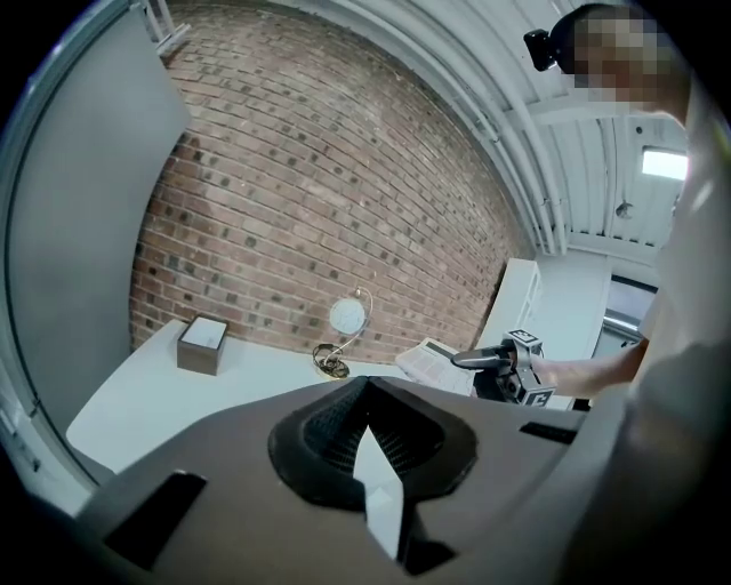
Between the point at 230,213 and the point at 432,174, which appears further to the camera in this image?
the point at 432,174

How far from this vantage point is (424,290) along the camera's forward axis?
101.2 centimetres

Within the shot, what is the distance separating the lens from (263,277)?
0.617 metres

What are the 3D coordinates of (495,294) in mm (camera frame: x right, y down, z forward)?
(1263, 14, 1487)

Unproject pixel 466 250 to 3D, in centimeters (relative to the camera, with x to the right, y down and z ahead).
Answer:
(70.4, -30.0, 111.5)

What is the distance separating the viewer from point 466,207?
1.023m

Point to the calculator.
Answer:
(433, 360)

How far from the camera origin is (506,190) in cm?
124.9

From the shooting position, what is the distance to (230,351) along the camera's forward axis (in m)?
0.527

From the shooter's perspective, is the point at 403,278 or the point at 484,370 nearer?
the point at 484,370

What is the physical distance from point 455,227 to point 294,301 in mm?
1039

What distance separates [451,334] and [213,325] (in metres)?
1.461

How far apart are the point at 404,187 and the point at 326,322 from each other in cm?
77.5

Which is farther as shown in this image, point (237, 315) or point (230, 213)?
point (237, 315)

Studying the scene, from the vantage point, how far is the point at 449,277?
1.088 meters

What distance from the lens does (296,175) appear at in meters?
0.571

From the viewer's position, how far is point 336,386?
0.301 ft

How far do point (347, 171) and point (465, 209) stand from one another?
840 millimetres
